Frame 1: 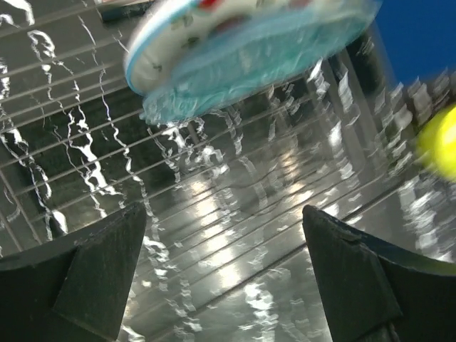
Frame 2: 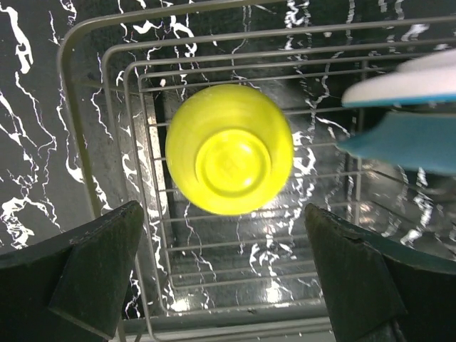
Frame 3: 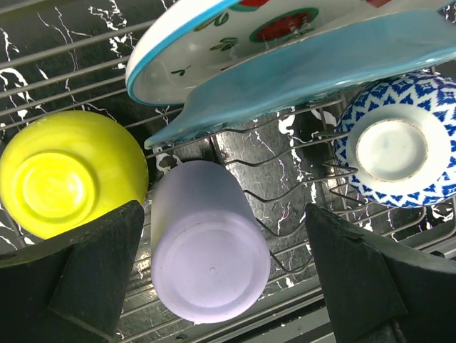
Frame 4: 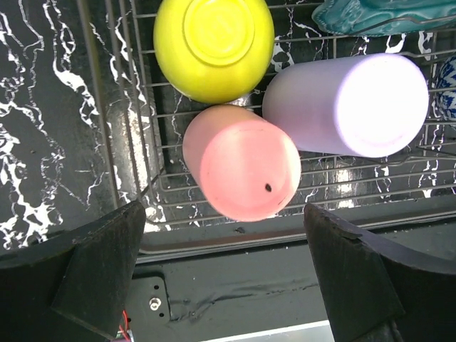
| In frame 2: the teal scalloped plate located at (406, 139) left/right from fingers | right: 9.5 cm |
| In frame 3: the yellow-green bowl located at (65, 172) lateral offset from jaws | left: 10.7 cm |
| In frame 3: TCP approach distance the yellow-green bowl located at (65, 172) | 3.7 cm |
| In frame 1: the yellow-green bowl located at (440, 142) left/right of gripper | right |
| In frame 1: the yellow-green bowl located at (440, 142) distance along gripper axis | 20.8 cm |
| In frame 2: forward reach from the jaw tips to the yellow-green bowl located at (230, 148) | 5.2 cm |
